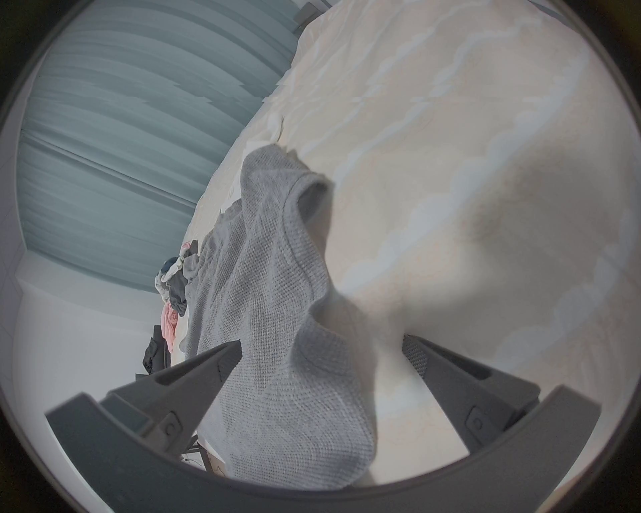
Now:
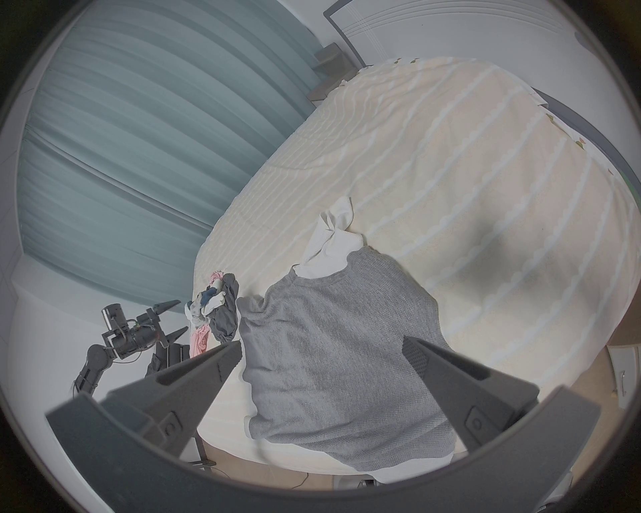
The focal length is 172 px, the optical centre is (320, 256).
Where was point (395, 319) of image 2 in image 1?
[286, 233]
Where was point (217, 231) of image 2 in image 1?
[200, 207]
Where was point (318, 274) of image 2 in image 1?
[234, 204]
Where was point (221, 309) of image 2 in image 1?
[177, 275]
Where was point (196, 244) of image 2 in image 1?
[185, 224]
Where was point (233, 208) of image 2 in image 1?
[214, 181]
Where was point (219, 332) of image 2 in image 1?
[173, 299]
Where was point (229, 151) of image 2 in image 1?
[212, 126]
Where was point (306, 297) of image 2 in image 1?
[222, 237]
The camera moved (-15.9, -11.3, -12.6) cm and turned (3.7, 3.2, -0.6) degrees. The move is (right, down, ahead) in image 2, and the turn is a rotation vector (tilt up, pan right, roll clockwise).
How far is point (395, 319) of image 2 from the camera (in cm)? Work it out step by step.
Same point in image 1: (286, 233)
Lens distortion: too large to triangulate
Depth: about 26.1 cm
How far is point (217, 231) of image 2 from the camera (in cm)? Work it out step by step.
Same point in image 1: (200, 207)
Lens distortion: too large to triangulate
Depth: about 117.9 cm
